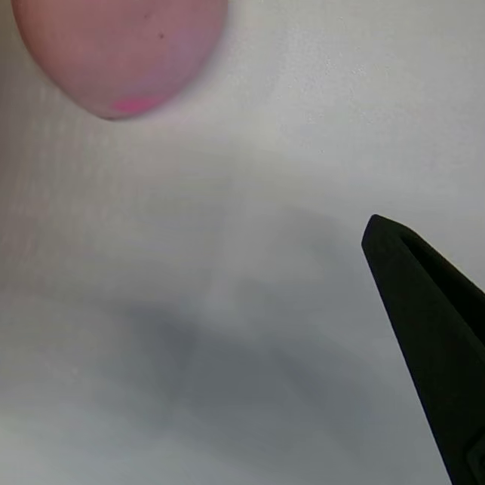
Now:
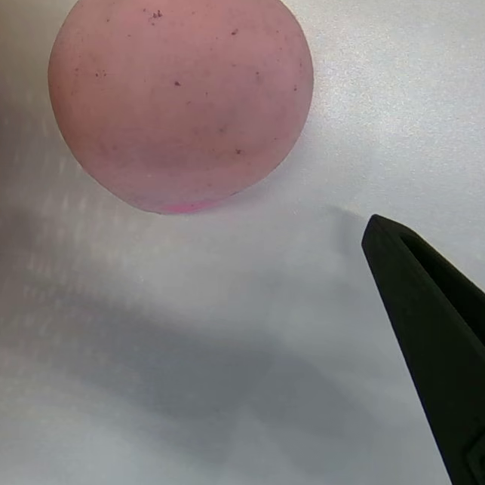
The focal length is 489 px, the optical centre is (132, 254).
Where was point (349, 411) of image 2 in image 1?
[286, 310]
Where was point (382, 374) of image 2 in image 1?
[312, 273]
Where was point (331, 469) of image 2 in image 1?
[275, 367]
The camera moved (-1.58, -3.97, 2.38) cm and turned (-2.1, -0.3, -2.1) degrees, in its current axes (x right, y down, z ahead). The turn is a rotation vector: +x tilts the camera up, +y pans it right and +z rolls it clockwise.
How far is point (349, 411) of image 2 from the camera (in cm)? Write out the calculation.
Same point in image 1: (286, 310)
Lens distortion: small
Corrected for the turn = (286, 310) rotated by (2.1, 0.3, 2.1) degrees = (286, 298)
Shift in y = 298 - 411 = -113 px
Pixels from centre = 298 - 254 = 44 px
Depth = (focal length * move down - pixels from centre * move ahead) / shift = (489 * (-3.97) - 44 * 2.38) / (-113) = (-1941.33 - 104.72) / (-113) = -2046.05 / (-113) = 18.1 cm
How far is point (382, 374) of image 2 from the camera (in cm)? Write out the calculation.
Same point in image 1: (312, 273)
Lens distortion: small
Corrected for the turn = (312, 273) rotated by (2.1, 0.3, 2.1) degrees = (314, 262)
Shift in y = 262 - 374 = -112 px
Pixels from centre = 262 - 254 = 8 px
Depth = (focal length * move down - pixels from centre * move ahead) / shift = (489 * (-3.97) - 8 * 2.38) / (-112) = (-1941.33 - 19.04) / (-112) = -1960.37 / (-112) = 17.5 cm
